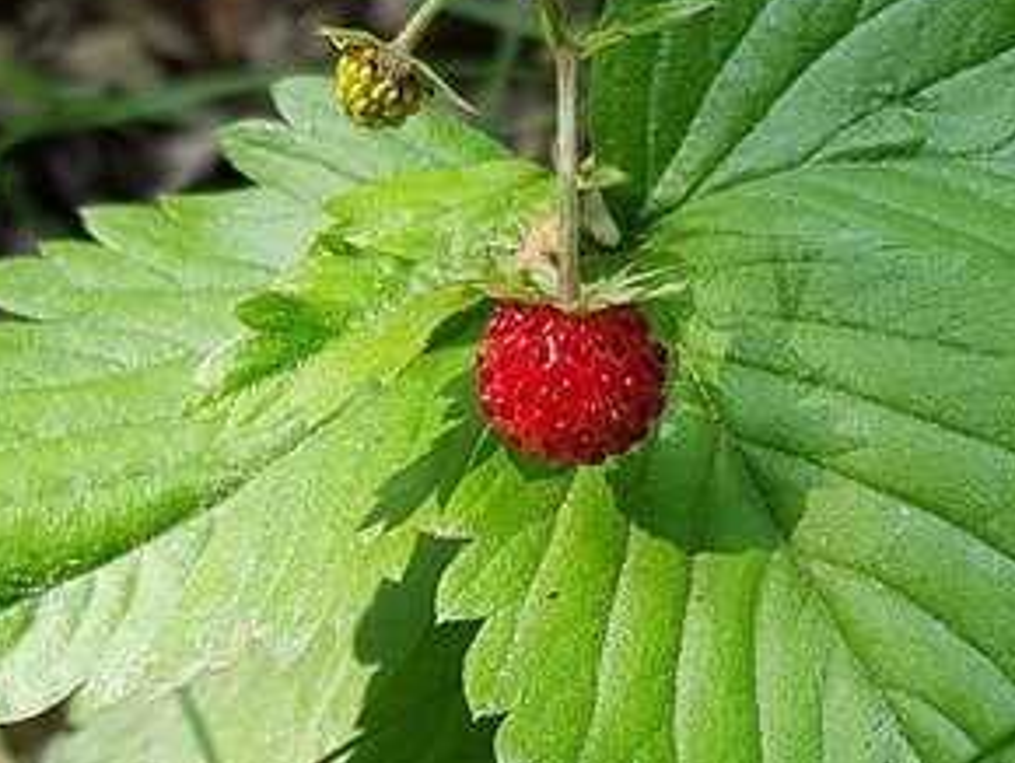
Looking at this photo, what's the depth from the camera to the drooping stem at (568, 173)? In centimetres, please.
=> It's 16.9 cm away.
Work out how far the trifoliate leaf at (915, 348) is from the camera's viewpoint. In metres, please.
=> Looks like 0.180 m.
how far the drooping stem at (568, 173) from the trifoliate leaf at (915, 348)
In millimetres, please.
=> Close to 23 mm.
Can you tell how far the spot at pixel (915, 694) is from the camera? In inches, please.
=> 6.9 in.
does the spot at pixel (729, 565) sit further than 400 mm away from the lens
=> No.
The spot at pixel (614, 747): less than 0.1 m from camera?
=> No.
